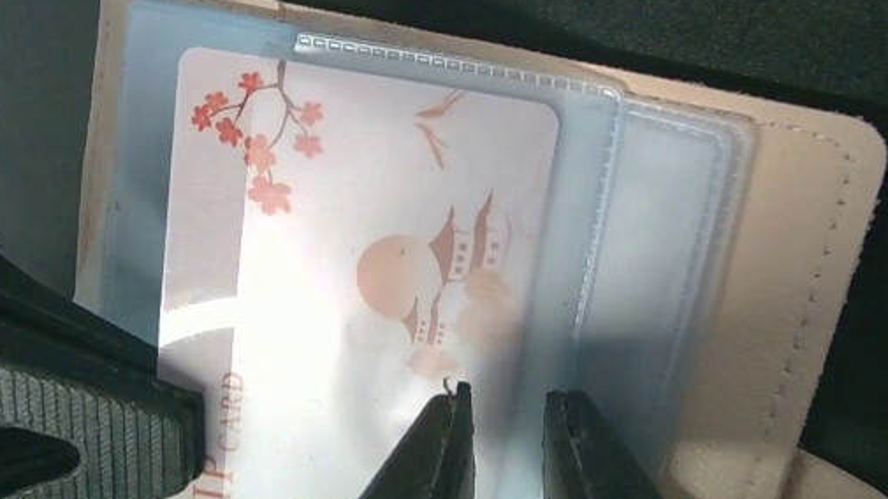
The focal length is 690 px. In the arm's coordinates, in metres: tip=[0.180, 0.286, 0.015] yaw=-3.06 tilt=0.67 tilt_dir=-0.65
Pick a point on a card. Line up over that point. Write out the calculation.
Card: pixel (359, 213)
Going straight down, the gripper lands at: (522, 422)
Error right in the image ≈ -0.021 m
Error up in the image ≈ 0.030 m
Image right, in the arm's axes = (cos(yaw), sin(yaw)) = (cos(-3.06), sin(-3.06)) = (-0.997, -0.082)
Image up, in the arm's axes = (-sin(yaw), cos(yaw)) = (0.082, -0.997)
Move = error right * image right + error up * image up = -0.021 * (-0.997, -0.082) + 0.030 * (0.082, -0.997) = (0.023, -0.028) m
New position = tip + move = (0.180, 0.286) + (0.023, -0.028) = (0.203, 0.258) m
Length of the move = sqrt(0.023^2 + (-0.028)^2) = 0.036 m
Already lined up (within 0.02 m)? 0.036 >= 0.02, so no
